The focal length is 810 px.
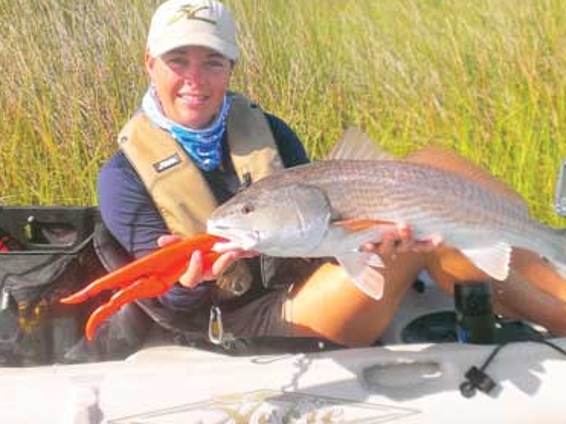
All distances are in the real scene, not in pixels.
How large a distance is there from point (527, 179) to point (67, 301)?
134 inches

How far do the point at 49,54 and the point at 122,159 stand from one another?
295 cm

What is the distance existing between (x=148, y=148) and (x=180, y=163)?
132mm

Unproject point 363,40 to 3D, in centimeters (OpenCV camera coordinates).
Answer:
(60, -127, 606)

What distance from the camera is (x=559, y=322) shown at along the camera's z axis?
319cm

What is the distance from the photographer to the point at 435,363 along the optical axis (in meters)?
2.63

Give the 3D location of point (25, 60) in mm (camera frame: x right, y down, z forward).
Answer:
(-1770, -1043, 5523)

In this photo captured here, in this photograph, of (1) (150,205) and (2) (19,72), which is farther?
(2) (19,72)

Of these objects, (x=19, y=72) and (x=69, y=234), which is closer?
(x=69, y=234)

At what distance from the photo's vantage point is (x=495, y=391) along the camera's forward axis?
2.55 metres

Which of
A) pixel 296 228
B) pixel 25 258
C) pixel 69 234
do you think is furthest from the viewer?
pixel 69 234

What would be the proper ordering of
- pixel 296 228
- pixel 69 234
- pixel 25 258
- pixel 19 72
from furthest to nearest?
pixel 19 72
pixel 69 234
pixel 25 258
pixel 296 228

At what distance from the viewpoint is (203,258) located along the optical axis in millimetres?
2323

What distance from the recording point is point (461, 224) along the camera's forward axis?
245 cm

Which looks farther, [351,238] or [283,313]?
[283,313]

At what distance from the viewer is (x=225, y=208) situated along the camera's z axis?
7.47 ft

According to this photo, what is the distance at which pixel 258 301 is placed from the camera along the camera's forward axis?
301 centimetres

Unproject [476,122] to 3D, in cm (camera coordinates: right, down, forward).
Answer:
(123, -57, 521)

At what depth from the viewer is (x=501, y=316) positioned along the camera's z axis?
11.0ft

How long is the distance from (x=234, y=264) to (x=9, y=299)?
76 centimetres

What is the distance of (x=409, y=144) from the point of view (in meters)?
5.23

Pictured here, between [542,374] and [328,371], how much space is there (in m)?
0.67

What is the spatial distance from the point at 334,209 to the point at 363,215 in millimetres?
88
